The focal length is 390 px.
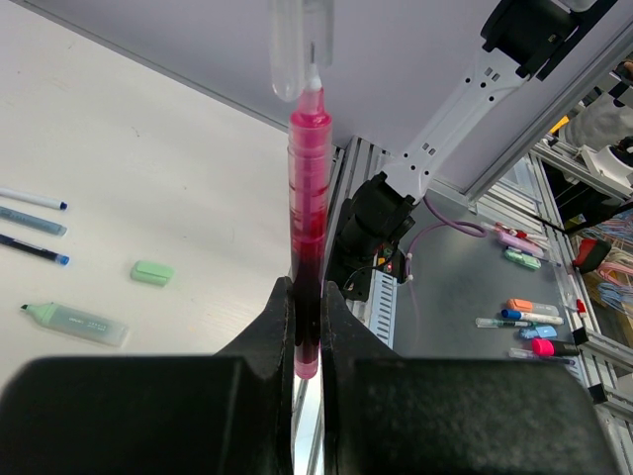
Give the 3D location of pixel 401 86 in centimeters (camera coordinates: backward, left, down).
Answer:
(-74.1, -16.0, -29.8)

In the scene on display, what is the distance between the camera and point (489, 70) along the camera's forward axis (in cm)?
42.7

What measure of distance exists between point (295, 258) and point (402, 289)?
53.3cm

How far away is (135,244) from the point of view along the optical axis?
0.483m

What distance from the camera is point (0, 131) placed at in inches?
19.87

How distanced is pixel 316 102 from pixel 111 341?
0.412 m

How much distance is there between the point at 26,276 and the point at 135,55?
0.548 metres

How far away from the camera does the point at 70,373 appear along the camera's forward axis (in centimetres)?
3.5

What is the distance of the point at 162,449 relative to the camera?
0.105 ft

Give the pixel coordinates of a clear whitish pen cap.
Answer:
(298, 50)

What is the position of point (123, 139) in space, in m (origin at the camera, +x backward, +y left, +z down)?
(-0.579, 0.295, -0.154)

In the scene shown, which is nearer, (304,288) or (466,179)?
(304,288)

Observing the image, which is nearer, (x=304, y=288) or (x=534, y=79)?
(x=304, y=288)

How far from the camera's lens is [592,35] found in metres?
0.615

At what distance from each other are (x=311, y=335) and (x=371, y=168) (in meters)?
0.692

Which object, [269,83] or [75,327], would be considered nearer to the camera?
[75,327]

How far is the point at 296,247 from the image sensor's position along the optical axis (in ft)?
0.346

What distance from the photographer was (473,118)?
445 millimetres
